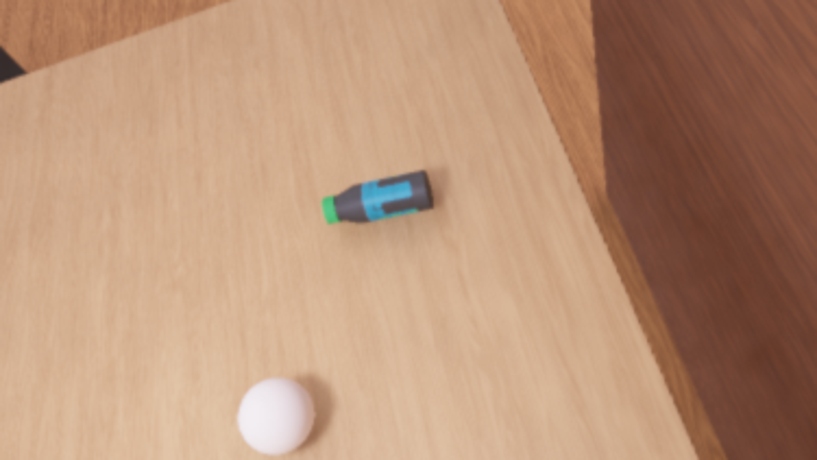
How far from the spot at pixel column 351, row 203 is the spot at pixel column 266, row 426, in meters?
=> about 0.240 m
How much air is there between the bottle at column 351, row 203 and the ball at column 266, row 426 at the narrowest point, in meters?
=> about 0.177 m
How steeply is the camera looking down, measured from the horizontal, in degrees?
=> about 56 degrees
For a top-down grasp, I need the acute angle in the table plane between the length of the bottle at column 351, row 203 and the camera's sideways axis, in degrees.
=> about 4 degrees
